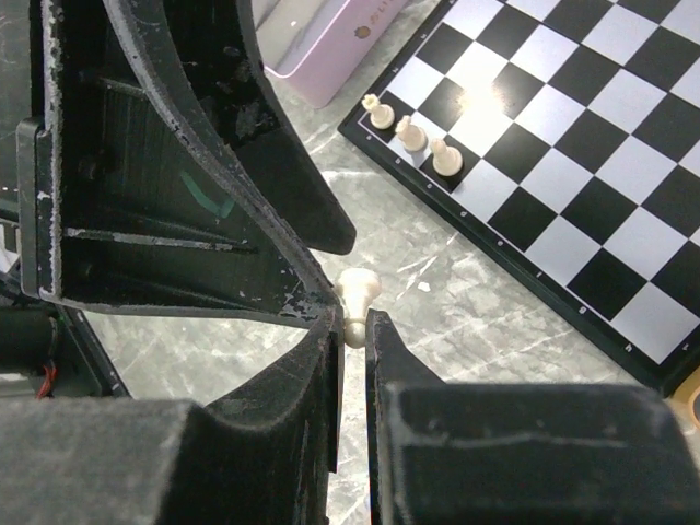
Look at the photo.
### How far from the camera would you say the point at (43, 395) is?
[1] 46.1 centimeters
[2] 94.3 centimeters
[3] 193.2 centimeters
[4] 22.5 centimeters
1

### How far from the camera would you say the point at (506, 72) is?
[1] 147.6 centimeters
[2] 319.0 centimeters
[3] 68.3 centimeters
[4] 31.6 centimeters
4

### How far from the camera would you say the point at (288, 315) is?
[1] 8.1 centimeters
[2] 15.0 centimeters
2

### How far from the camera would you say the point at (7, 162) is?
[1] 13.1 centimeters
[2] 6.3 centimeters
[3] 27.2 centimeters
1

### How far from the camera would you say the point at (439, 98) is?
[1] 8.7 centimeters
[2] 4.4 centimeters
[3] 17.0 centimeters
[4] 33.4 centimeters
4

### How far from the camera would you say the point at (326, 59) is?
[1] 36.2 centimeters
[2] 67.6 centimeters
1

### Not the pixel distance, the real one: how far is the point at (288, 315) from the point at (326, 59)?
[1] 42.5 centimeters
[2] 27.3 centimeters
2

